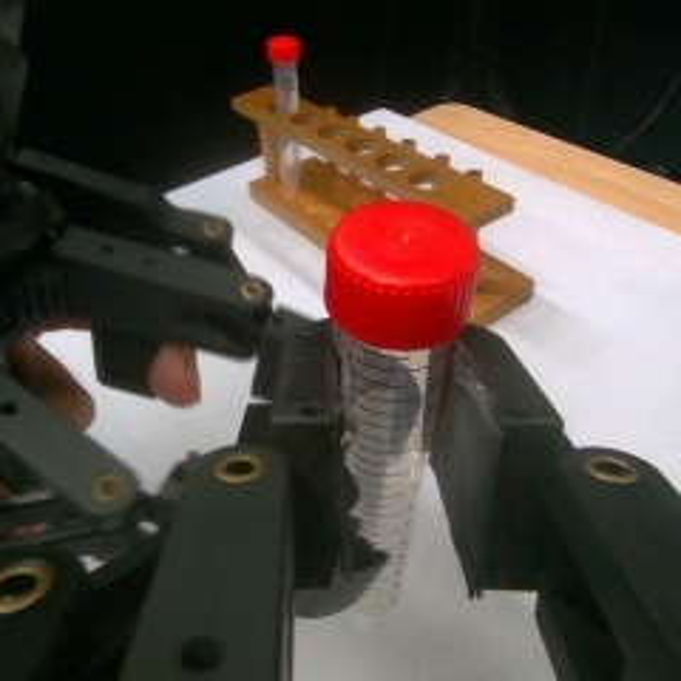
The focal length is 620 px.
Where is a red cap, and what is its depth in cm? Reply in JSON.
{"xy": [401, 259], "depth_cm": 6.8}
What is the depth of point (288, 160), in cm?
46.8
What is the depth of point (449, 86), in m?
1.56
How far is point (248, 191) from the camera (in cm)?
52.4
